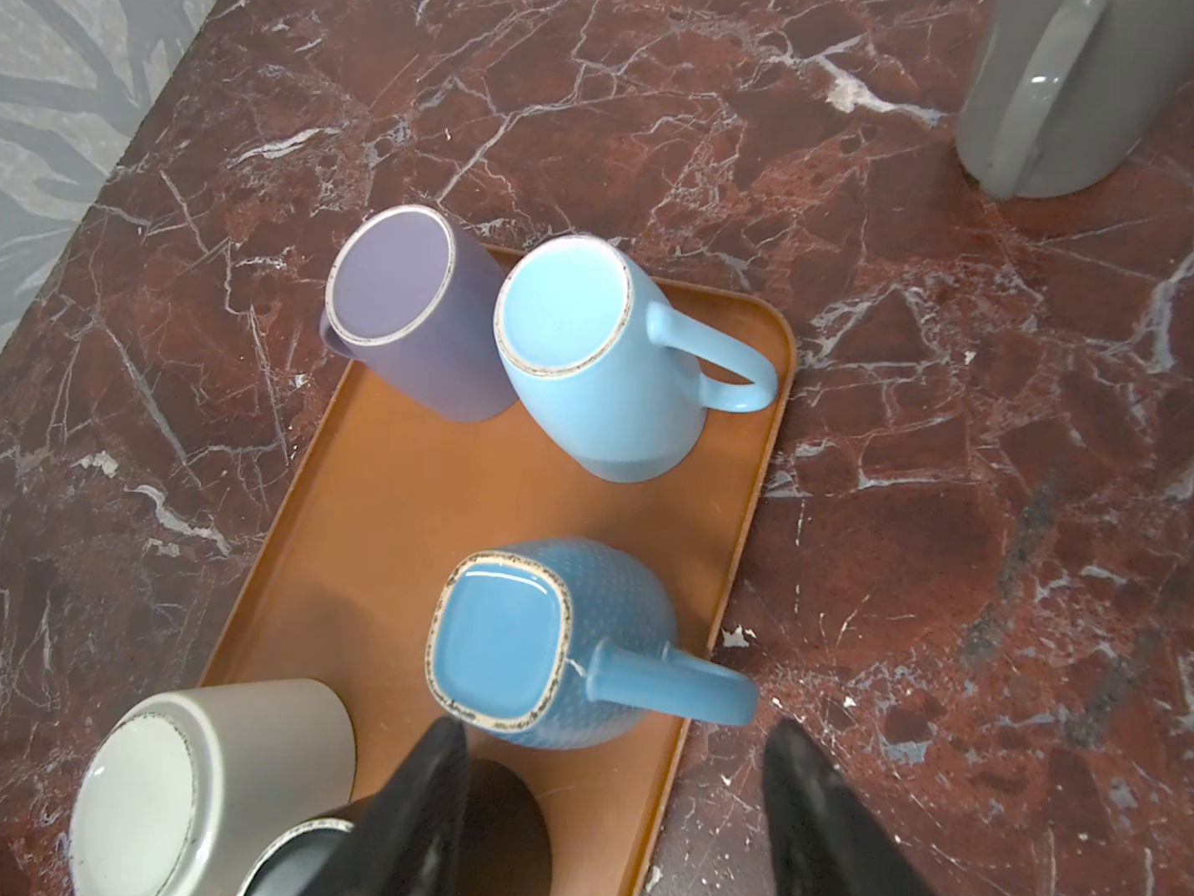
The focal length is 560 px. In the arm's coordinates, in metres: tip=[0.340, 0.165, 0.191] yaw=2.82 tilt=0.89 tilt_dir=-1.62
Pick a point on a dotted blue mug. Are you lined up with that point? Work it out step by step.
Dotted blue mug: at (551, 641)
Spot straight below the gripper: (704, 699)
Offset right in the image ≈ -0.041 m
Offset up in the image ≈ 0.018 m
Image right, in the arm's axes = (cos(yaw), sin(yaw)) = (cos(2.82), sin(2.82)) = (-0.949, 0.316)
Image up, in the arm's axes = (-sin(yaw), cos(yaw)) = (-0.316, -0.949)
Move = offset right × image right + offset up × image up = -0.041 × (-0.949, 0.316) + 0.018 × (-0.316, -0.949) = (0.033, -0.030) m
Goal = tip + move = (0.340, 0.165) + (0.033, -0.030) = (0.373, 0.135) m
Length of the move = √(0.033² + (-0.030)²) = 0.045 m
Lined up (within 0.02 m)? 0.045 ≥ 0.02, so no
